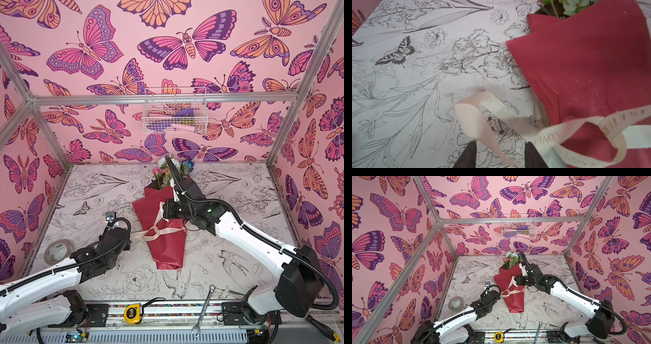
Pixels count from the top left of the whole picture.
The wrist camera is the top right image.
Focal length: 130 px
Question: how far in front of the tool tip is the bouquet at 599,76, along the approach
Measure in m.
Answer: 0.132m

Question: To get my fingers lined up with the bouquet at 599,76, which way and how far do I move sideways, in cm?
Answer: 17.6cm to the right

